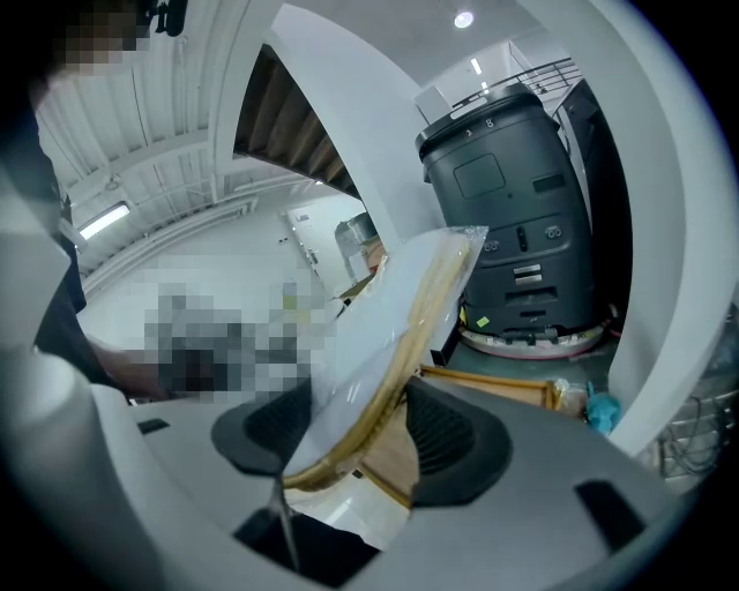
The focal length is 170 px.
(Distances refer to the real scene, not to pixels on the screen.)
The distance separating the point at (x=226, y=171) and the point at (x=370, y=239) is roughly 1.99 m.
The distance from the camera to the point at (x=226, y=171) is 1.52 m.
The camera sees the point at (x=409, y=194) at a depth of 0.75 m.
